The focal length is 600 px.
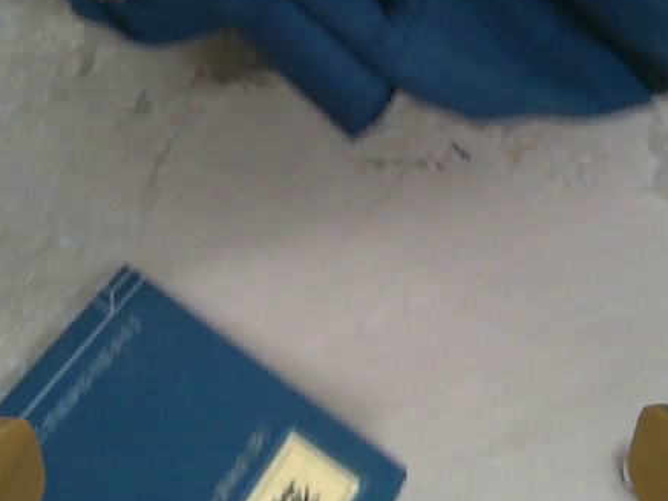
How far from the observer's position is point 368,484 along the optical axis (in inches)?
8.72

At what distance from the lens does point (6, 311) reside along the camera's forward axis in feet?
0.690

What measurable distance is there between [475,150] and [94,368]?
20.8 centimetres

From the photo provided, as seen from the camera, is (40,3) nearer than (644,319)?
Yes

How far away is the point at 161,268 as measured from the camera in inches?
9.22

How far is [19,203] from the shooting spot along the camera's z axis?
22.1cm

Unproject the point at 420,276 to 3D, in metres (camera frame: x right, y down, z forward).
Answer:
(0.040, 0.012, 0.277)

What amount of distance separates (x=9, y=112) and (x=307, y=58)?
13.3 cm

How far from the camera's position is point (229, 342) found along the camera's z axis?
0.225 metres

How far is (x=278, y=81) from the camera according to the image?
0.275 meters

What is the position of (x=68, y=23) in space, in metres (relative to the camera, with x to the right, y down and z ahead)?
(-0.112, -0.096, 0.244)

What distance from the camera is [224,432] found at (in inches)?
8.46

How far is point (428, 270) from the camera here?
280 mm

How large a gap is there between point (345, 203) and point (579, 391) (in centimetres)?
14.7

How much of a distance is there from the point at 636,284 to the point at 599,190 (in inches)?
2.15

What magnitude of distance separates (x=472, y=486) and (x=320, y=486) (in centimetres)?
7.8

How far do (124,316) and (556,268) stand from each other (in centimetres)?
21.2

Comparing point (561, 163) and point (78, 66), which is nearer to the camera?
point (78, 66)

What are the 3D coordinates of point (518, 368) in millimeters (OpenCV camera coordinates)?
(87, 55, 284)

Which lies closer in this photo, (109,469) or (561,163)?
(109,469)

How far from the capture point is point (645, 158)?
356mm
